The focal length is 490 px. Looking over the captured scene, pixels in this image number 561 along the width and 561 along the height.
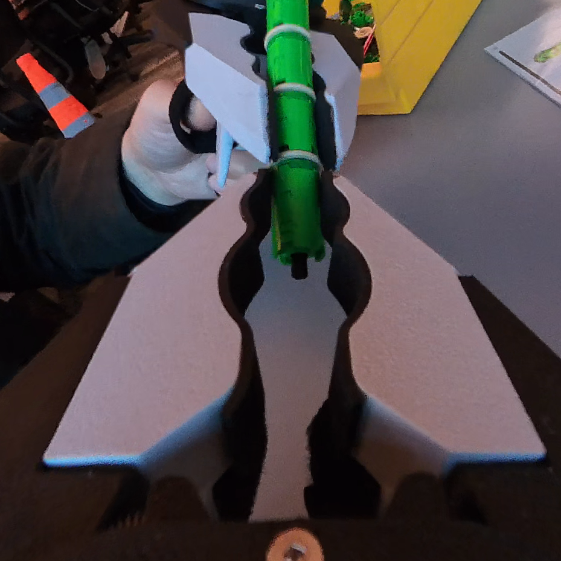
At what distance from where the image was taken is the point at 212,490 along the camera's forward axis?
0.249 metres

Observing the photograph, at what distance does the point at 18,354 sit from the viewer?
37.3 cm

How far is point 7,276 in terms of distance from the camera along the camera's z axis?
1.344 ft

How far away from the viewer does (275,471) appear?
0.787 ft

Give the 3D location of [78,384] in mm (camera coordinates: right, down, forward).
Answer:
(-30, 15, 78)

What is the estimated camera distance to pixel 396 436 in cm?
7.0

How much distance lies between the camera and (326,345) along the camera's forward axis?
0.267 m

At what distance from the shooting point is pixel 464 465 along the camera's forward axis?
6.6 centimetres

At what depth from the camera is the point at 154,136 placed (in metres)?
0.258

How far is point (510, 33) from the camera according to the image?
34.4 centimetres
